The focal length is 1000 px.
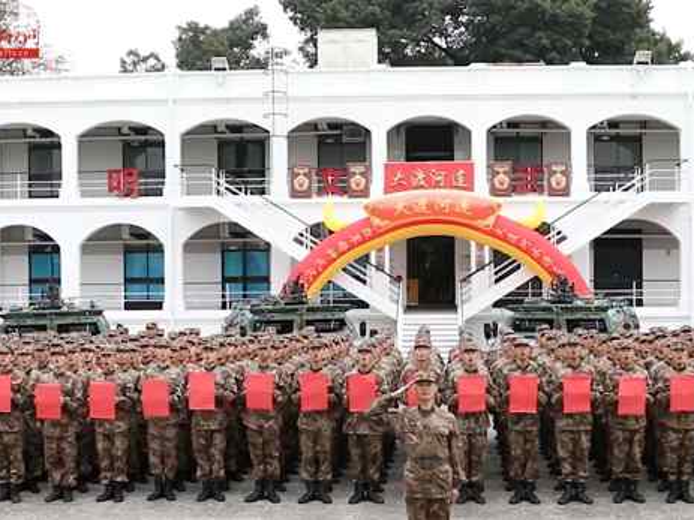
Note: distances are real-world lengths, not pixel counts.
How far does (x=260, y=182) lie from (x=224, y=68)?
3.34 meters

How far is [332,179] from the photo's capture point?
2614cm

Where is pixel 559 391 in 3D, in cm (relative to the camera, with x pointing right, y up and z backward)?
(220, -136, -1028)

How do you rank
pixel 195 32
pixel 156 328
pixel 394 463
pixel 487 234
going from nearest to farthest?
pixel 394 463, pixel 156 328, pixel 487 234, pixel 195 32

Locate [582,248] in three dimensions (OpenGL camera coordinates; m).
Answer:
(6.25, 0.32, -26.36)

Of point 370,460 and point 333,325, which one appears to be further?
point 333,325

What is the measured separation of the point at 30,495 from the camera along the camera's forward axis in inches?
436

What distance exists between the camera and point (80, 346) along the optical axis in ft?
43.9

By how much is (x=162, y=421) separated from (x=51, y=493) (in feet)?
4.75

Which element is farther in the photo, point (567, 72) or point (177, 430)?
point (567, 72)

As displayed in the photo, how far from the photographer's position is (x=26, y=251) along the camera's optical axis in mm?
29389

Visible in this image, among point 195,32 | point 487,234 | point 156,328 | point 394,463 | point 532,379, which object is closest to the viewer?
point 532,379

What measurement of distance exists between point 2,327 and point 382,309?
9082 millimetres

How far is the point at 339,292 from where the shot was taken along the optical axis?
90.3 feet

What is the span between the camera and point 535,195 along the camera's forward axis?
25637mm

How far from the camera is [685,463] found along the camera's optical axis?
33.3 ft

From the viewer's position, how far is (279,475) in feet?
35.7

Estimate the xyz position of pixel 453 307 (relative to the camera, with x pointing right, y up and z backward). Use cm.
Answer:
(290, -131, -2723)

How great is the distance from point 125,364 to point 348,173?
14.8 metres

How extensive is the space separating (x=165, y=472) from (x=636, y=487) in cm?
498

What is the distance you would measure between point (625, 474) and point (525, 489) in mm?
1058

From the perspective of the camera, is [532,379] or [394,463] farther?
[394,463]

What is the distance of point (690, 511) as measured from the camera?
9886 millimetres
